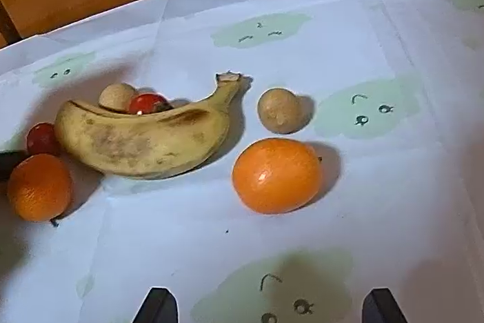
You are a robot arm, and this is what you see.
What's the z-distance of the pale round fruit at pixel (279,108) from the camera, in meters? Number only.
0.218
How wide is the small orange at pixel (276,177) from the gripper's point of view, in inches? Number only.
1.6
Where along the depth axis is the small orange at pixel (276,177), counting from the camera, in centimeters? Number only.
18.0
